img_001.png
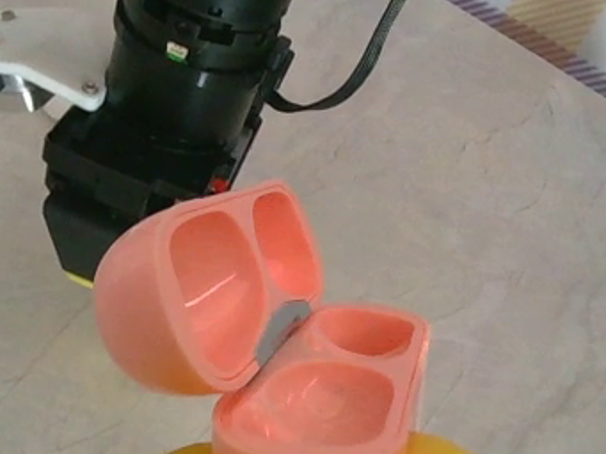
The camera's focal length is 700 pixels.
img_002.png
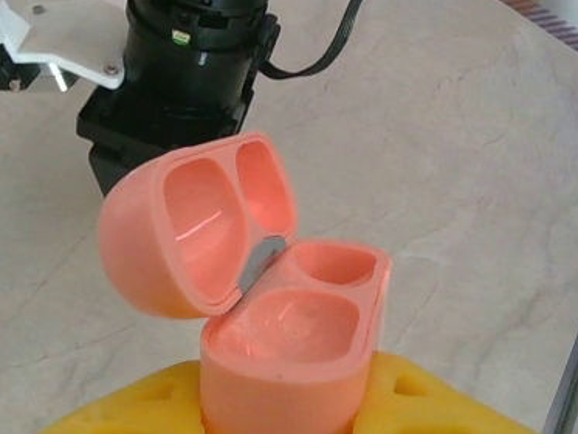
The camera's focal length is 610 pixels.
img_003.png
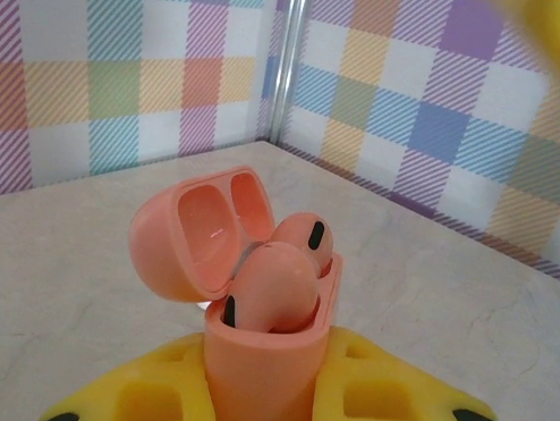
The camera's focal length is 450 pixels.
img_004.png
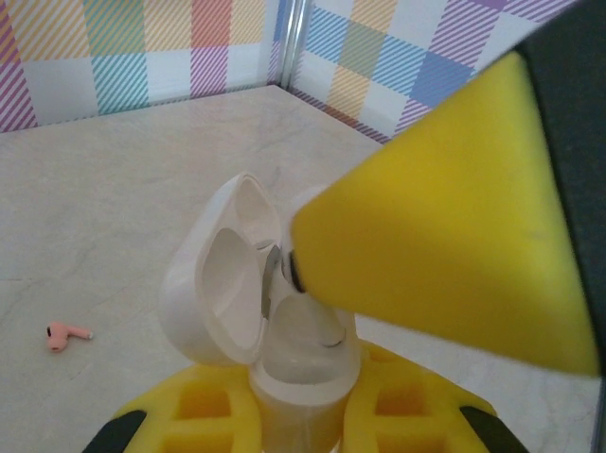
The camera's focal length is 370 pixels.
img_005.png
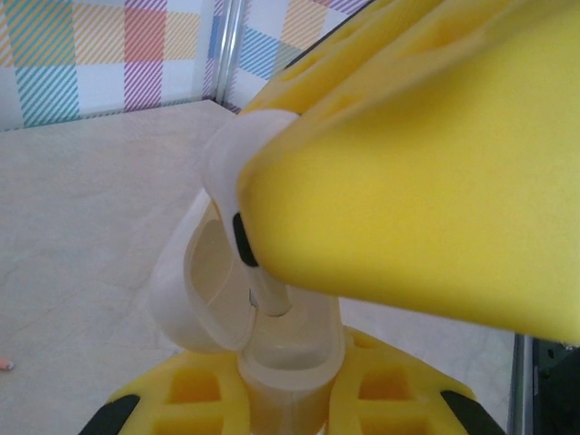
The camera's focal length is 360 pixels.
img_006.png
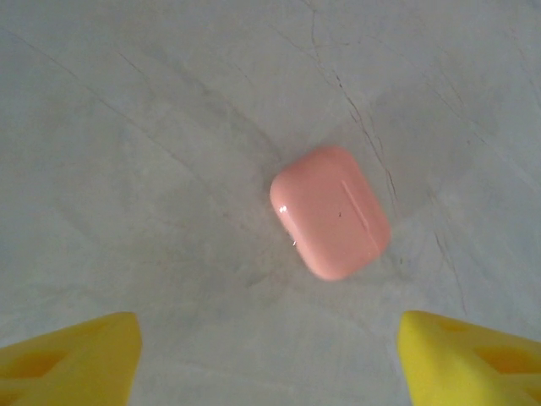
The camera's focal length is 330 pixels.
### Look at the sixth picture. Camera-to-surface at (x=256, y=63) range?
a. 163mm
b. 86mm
a.

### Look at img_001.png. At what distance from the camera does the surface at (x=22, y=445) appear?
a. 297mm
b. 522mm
a.

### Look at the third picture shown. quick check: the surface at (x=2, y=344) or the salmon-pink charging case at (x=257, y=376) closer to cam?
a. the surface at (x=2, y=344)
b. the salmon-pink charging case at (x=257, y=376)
b.

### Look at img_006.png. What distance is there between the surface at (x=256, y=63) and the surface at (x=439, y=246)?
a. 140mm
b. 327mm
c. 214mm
a.

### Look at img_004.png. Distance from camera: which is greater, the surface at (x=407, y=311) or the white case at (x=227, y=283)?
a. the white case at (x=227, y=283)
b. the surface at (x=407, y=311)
a.

